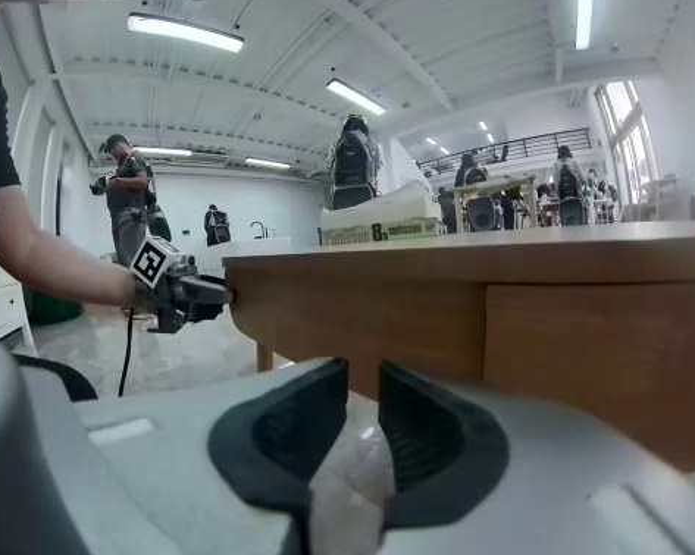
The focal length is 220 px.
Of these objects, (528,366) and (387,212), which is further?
(387,212)

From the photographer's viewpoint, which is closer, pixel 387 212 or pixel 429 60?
pixel 387 212

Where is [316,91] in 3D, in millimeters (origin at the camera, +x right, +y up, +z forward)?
(-536, 2933, 2808)

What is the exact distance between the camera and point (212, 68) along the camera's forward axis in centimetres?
192.3

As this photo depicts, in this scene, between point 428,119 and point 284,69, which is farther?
point 428,119

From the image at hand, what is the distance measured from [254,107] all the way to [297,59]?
1.352 metres

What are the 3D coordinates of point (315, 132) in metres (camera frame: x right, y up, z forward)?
(-0.737, 3.104, 4.174)

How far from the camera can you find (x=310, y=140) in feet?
14.873

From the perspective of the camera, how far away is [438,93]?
2.658 m

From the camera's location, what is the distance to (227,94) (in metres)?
2.375

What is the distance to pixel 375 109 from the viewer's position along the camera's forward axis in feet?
9.694

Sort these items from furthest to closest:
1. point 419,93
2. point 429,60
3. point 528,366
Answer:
point 419,93, point 429,60, point 528,366

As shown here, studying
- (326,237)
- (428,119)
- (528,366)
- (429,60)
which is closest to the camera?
(528,366)

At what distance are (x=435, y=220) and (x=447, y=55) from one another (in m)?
3.453

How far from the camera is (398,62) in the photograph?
7.116 feet

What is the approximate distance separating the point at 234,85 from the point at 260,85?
0.396 metres

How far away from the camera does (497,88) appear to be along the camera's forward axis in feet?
7.949

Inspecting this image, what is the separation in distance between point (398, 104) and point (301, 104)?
1.774 m

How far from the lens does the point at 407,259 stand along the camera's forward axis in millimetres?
106

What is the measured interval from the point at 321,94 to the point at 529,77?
3.483m

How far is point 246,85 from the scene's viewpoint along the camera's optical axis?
242.9cm

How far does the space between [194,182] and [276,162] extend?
2.108 m

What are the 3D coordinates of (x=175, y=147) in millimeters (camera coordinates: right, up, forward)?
(-3526, 2499, 3401)
